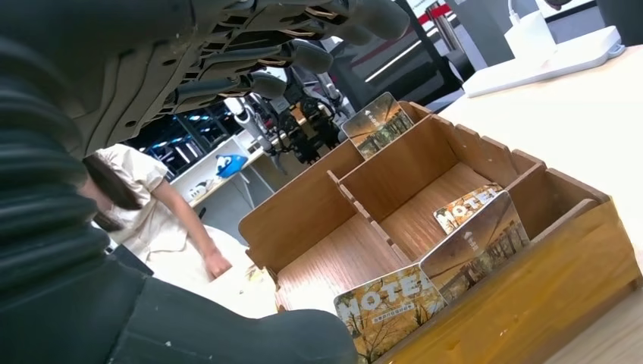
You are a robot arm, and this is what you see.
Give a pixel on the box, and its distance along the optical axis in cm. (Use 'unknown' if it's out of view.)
(530, 280), 17.3 centimeters
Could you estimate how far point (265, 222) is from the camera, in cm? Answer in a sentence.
Relative to the camera, point (265, 222) sits at a depth of 30.6 centimeters.
